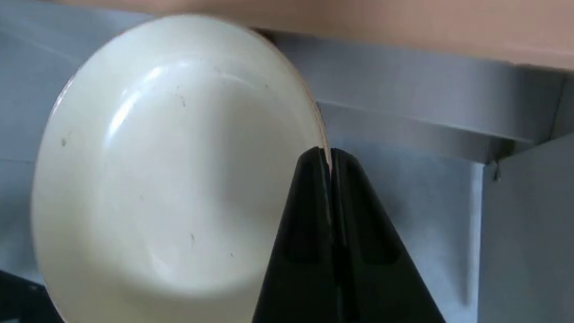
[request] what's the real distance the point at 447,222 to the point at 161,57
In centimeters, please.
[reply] It's about 84.6 cm.
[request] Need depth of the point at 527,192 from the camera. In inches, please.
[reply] 18.9 in, roughly.
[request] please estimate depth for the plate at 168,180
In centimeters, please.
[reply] 18.6 cm or so.
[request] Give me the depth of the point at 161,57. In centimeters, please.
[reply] 17.6 cm from the camera.
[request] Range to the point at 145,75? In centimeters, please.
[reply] Close to 18.3 cm.
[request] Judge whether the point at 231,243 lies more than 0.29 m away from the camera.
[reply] no
